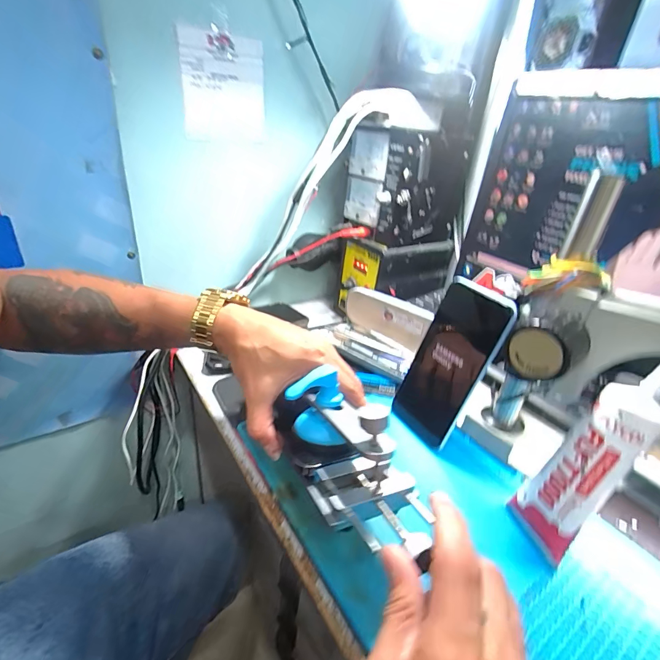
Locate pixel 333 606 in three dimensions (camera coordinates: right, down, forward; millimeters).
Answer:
(3, 192, 257)

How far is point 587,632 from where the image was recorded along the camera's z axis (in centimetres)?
25.2

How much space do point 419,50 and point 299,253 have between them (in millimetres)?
329

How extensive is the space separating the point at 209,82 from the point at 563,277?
43.1 cm

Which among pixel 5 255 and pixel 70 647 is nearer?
pixel 70 647

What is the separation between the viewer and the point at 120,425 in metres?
0.608

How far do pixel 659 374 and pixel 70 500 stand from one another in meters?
0.749

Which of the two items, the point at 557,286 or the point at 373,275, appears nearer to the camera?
the point at 557,286

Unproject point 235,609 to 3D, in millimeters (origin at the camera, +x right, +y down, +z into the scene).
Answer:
(-221, 652, 864)

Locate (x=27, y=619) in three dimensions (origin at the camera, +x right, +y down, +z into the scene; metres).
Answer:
(-0.291, 0.278, 0.357)

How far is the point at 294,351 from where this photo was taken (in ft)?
1.028

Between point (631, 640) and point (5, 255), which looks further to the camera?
point (5, 255)

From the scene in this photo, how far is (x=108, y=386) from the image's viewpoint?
52.8 cm

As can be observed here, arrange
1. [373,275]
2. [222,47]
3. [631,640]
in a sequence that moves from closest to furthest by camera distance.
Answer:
[631,640]
[222,47]
[373,275]

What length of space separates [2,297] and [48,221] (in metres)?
0.130

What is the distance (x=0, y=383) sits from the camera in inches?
17.61

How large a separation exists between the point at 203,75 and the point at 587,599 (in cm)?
61.0

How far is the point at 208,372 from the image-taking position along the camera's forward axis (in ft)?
1.501

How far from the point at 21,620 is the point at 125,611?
90mm

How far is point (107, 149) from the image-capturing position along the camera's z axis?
400 millimetres

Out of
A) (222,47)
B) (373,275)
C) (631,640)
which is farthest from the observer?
(373,275)

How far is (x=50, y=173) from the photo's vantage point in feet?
1.306

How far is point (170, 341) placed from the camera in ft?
1.138
